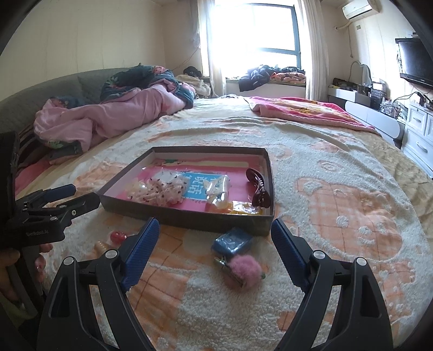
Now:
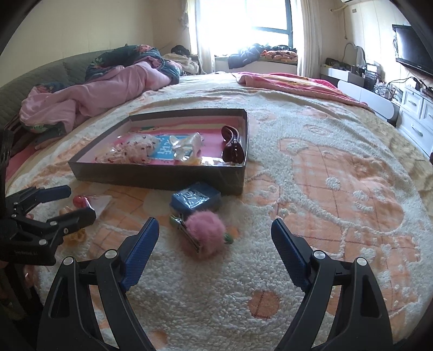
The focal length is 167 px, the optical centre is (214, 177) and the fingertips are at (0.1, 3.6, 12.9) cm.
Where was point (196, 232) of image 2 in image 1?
[241, 273]
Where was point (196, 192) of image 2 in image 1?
[234, 237]
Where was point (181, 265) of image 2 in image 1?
[225, 297]
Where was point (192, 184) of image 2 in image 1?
[229, 229]
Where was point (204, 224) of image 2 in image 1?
[246, 267]
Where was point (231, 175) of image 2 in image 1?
[262, 222]
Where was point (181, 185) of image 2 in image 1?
[219, 229]
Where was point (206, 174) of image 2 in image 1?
[241, 221]
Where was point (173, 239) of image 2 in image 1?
[216, 276]
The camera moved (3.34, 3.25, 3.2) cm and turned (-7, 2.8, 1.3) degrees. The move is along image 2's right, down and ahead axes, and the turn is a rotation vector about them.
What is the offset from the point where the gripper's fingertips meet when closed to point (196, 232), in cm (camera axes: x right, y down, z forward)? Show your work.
In image 1: (241, 273)
Lens distortion: too large to triangulate
Depth by eye ≈ 11.6 cm
Right of the camera ≈ -1.3 cm
Down from the camera ≈ 4.0 cm
From the fingertips = (right, down, depth) − fingertips = (-1.3, 4.0, 11.6) − (0.1, 3.6, 12.9) = (-1.4, 0.4, -1.3) cm
Is that point where the fingertips would close? yes
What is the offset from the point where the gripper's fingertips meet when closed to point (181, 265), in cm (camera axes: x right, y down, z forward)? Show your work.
In image 1: (225, 297)
Lens distortion: too large to triangulate
Depth by eye ≈ 11.7 cm
Right of the camera ≈ -2.7 cm
Down from the camera ≈ 7.0 cm
From the fingertips = (right, down, depth) − fingertips = (-2.7, 7.0, 11.7) − (0.1, 3.6, 12.9) = (-2.8, 3.4, -1.2) cm
Is that point where the fingertips would close? no
